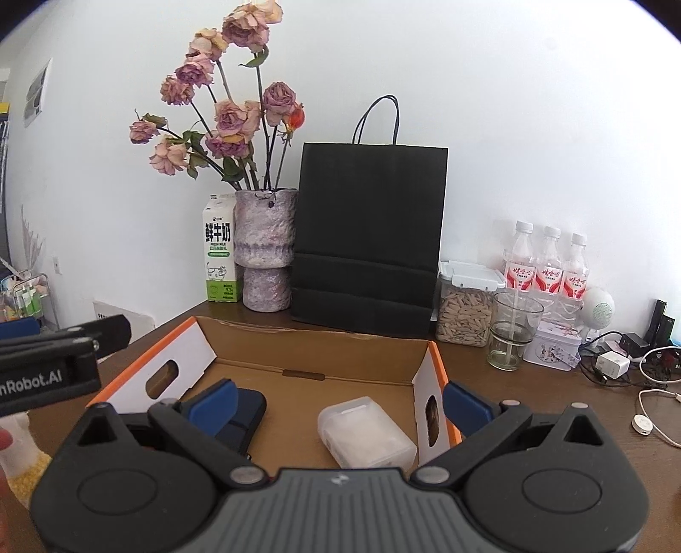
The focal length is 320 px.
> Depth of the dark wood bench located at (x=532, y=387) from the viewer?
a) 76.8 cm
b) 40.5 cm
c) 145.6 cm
b
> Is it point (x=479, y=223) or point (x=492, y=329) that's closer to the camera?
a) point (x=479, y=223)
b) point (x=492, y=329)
b
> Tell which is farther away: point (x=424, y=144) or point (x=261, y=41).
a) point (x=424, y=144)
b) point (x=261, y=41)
a
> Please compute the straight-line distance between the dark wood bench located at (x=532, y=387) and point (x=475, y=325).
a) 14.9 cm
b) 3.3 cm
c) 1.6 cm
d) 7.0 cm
a
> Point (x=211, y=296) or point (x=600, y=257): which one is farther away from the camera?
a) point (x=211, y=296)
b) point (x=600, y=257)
a
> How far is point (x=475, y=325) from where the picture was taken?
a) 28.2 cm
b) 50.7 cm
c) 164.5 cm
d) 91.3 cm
b
